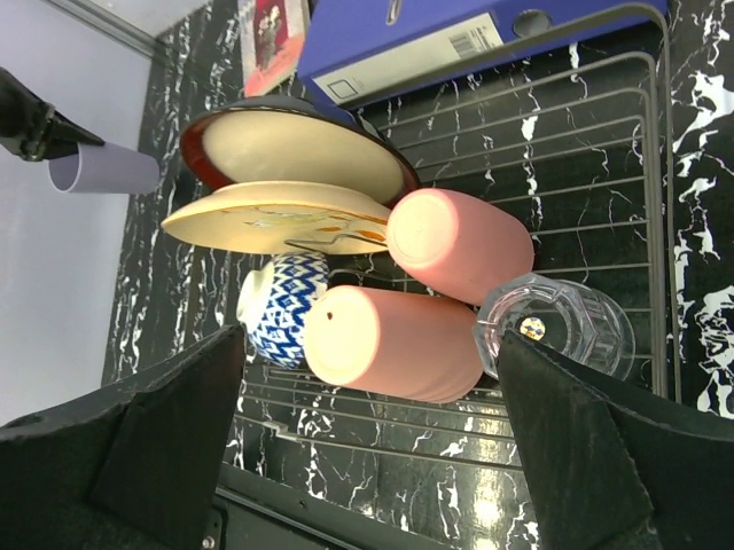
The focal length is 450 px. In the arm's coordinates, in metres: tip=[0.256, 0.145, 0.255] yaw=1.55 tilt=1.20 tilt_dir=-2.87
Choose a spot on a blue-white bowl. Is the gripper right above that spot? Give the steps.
Blue-white bowl: pixel (279, 292)
Going straight down, the gripper lands at: (562, 364)
Error right in the image: about -0.197 m
Error up in the image: about 0.063 m
Image right, in the arm's axes = (cos(yaw), sin(yaw)) = (cos(1.55), sin(1.55)) = (0.021, 1.000)
Image up, in the arm's axes = (-sin(yaw), cos(yaw)) = (-1.000, 0.021)
Move = error right * image right + error up * image up = -0.197 * (0.021, 1.000) + 0.063 * (-1.000, 0.021) = (-0.067, -0.196) m
Target = tip + move = (0.256, 0.145) + (-0.067, -0.196) = (0.189, -0.051) m
Length of the move = sqrt((-0.067)^2 + (-0.196)^2) = 0.207 m
Lined up (within 0.02 m)? 0.207 >= 0.02, so no
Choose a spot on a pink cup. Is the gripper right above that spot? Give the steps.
Pink cup: pixel (454, 241)
Going straight down, the gripper lands at: (562, 364)
Error right in the image: about -0.020 m
Error up in the image: about 0.068 m
Image right, in the arm's axes = (cos(yaw), sin(yaw)) = (cos(1.55), sin(1.55)) = (0.021, 1.000)
Image up, in the arm's axes = (-sin(yaw), cos(yaw)) = (-1.000, 0.021)
Move = error right * image right + error up * image up = -0.020 * (0.021, 1.000) + 0.068 * (-1.000, 0.021) = (-0.068, -0.019) m
Target = tip + move = (0.256, 0.145) + (-0.068, -0.019) = (0.188, 0.126) m
Length of the move = sqrt((-0.068)^2 + (-0.019)^2) = 0.071 m
Lined up (within 0.02 m)? 0.071 >= 0.02, so no
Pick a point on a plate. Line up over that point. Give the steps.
Plate: pixel (271, 138)
Going straight down, the gripper lands at: (562, 364)
Error right in the image: about -0.149 m
Error up in the image: about 0.166 m
Image right, in the arm's axes = (cos(yaw), sin(yaw)) = (cos(1.55), sin(1.55)) = (0.021, 1.000)
Image up, in the arm's axes = (-sin(yaw), cos(yaw)) = (-1.000, 0.021)
Move = error right * image right + error up * image up = -0.149 * (0.021, 1.000) + 0.166 * (-1.000, 0.021) = (-0.169, -0.146) m
Target = tip + move = (0.256, 0.145) + (-0.169, -0.146) = (0.087, -0.001) m
Length of the move = sqrt((-0.169)^2 + (-0.146)^2) = 0.223 m
Lined up already (within 0.02 m)? 0.223 >= 0.02, so no
